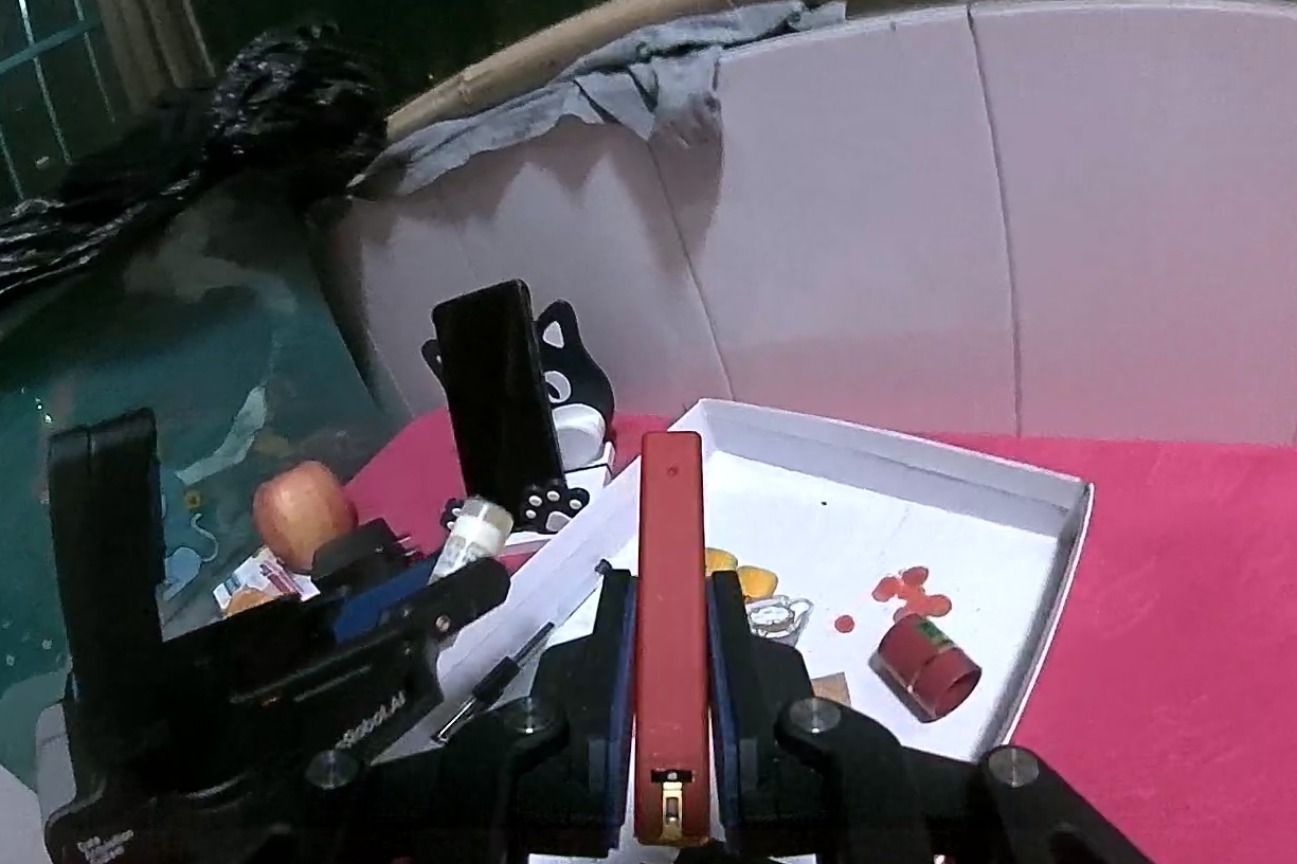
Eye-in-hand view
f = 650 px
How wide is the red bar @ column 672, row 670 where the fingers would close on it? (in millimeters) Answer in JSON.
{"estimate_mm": 11}
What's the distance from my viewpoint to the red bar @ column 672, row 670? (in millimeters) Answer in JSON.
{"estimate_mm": 96}
